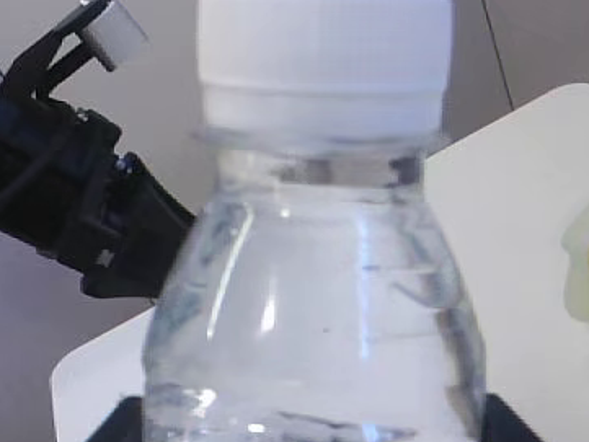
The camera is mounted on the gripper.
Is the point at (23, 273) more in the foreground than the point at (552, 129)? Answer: no
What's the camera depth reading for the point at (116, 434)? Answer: approx. 101 mm
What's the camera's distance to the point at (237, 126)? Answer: approx. 97 mm
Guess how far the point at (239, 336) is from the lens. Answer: approx. 97 mm
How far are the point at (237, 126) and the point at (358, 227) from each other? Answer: approx. 19 mm
